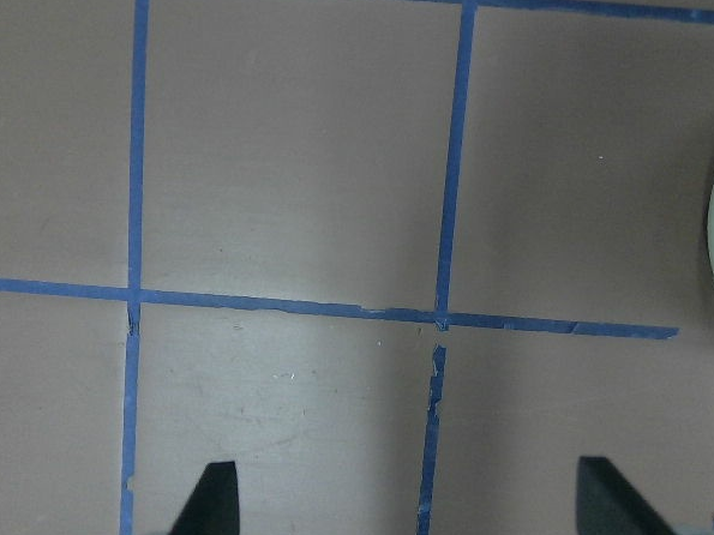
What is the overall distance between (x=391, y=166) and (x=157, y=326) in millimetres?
221

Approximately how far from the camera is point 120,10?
16.28 inches

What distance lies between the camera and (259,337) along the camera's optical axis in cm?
43.6

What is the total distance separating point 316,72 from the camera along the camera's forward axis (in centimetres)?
41.6

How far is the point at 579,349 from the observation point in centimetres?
43.4

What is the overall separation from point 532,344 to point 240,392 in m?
0.23

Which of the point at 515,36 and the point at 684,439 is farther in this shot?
the point at 684,439

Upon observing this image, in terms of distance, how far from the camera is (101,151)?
0.42 metres

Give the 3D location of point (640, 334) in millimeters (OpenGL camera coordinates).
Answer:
(221, -52, -432)

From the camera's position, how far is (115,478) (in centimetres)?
44.9

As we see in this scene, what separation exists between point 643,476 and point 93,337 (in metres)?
0.45

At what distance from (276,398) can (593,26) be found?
37.0 centimetres

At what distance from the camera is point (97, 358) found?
440mm

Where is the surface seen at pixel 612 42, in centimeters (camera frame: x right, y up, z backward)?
(18.9, 16.6, -41.1)

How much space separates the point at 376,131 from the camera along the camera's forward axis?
420 mm

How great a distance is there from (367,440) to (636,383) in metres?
0.22

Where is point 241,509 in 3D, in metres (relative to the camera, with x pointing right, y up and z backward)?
(-0.094, -0.197, -0.450)

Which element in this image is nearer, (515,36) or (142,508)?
(515,36)

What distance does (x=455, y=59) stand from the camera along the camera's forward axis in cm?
41.4

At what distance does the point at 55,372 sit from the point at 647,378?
0.47 meters
